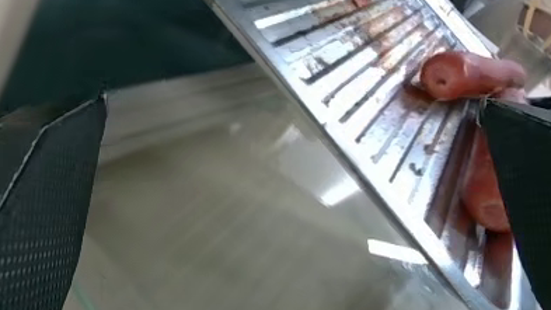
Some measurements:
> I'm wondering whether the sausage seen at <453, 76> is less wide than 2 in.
yes
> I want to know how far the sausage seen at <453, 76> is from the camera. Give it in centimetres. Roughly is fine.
23
